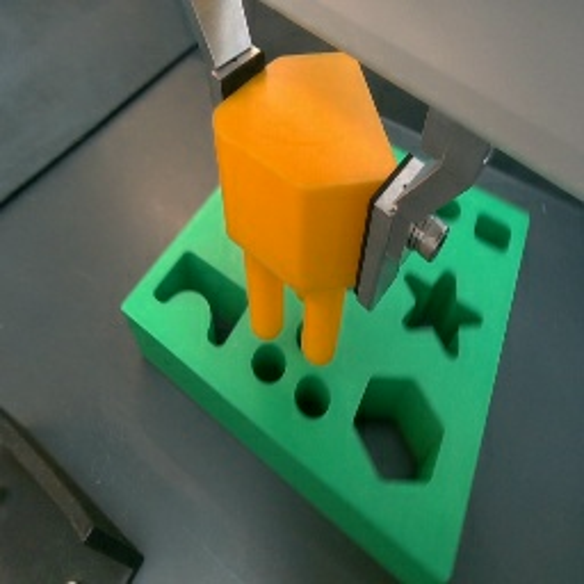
How far into the scene is the spot at pixel 99,512, counting from the camera? Tell me briefly. Estimated at 21.5 cm.
Please tell me the depth of the spot at pixel 181,181 as seen from the camera. Tell me briefly. Around 37.1 cm.
What's the distance to the spot at pixel 233,489 from the camera position? Answer in a sentence. It's about 23.6 cm away.
Estimate the distance between the camera and the spot at pixel 33,126. Tell me briefly. Roughly 36.8 cm from the viewpoint.
